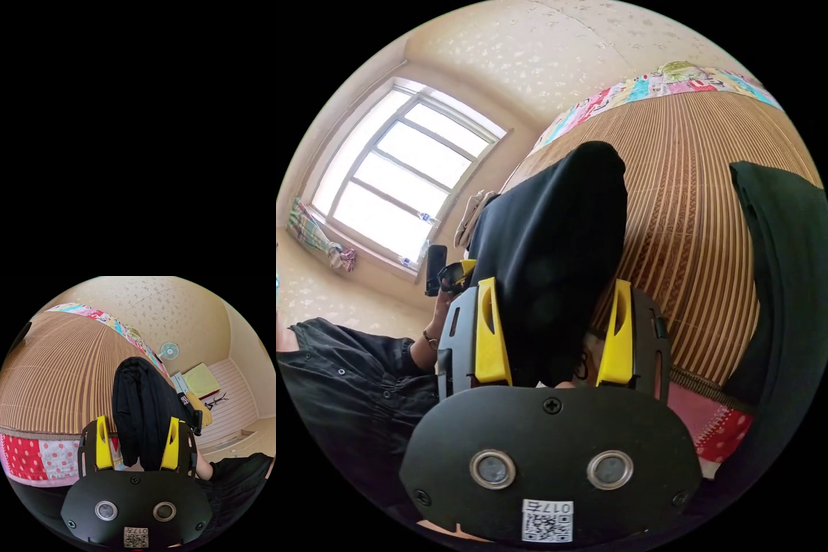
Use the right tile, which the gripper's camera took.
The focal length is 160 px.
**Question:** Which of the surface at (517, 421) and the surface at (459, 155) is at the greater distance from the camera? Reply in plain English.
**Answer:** That would be the surface at (459, 155).

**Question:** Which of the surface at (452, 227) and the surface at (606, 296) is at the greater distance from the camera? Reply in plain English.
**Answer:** That would be the surface at (452, 227).

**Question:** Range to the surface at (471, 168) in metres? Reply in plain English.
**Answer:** 1.41 m or so.

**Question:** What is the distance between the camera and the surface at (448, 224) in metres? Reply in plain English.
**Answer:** I'd estimate 1.35 m.

